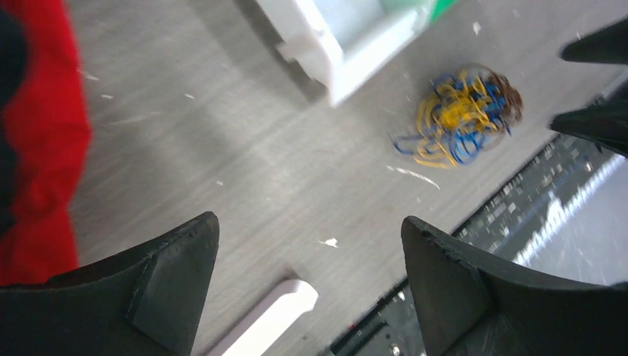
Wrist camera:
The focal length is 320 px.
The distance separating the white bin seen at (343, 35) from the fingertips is 203 mm.
